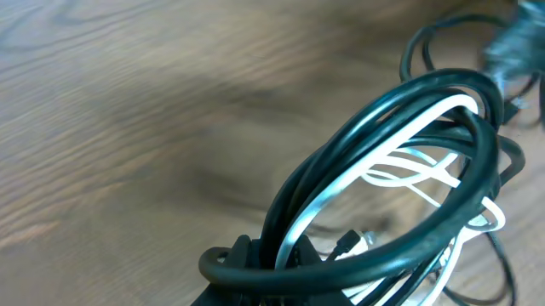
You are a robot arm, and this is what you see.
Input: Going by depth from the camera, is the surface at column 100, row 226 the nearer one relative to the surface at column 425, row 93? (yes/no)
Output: No.
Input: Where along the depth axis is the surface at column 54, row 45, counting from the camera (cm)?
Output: 34.5 cm.
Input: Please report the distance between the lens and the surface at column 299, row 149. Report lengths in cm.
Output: 30.0 cm.
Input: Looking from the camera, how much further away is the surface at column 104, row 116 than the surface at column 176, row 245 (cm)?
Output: 4.5 cm.
